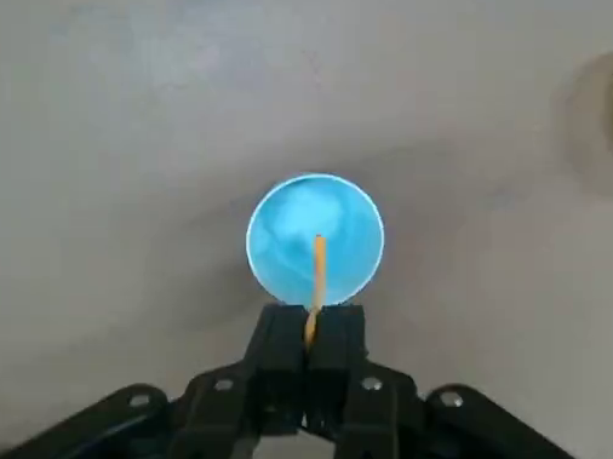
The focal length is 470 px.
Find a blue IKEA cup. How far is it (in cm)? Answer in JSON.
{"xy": [311, 204], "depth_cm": 32.3}
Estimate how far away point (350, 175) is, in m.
0.338
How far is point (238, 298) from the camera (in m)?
0.338
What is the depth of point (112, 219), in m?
0.315
